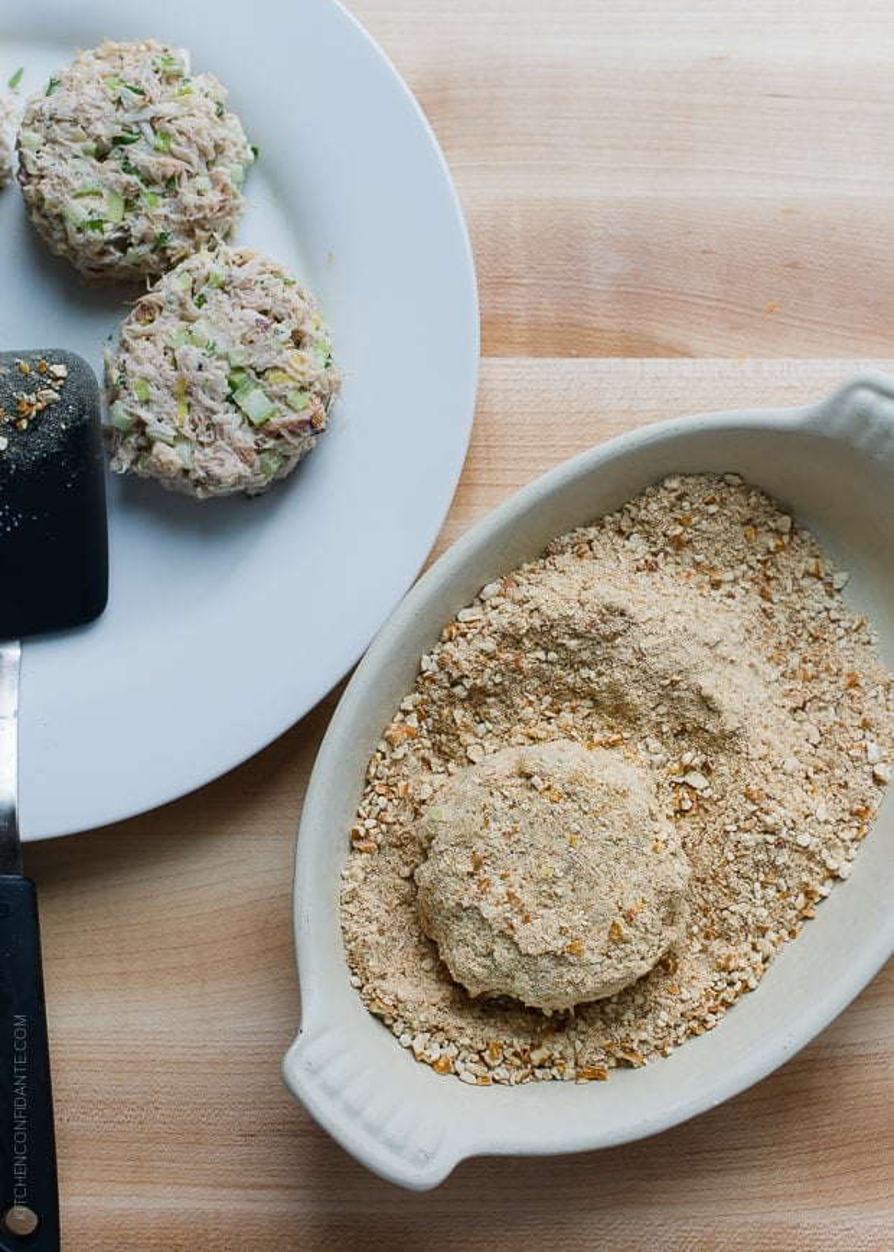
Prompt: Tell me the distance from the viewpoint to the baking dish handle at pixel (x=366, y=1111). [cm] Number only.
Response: 46.7

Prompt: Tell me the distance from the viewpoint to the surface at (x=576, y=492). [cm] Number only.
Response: 50.2

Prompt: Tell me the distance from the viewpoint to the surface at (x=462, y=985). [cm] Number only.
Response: 50.8

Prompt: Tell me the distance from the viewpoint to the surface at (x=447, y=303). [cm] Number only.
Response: 54.1

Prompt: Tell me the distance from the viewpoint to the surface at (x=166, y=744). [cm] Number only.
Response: 53.9

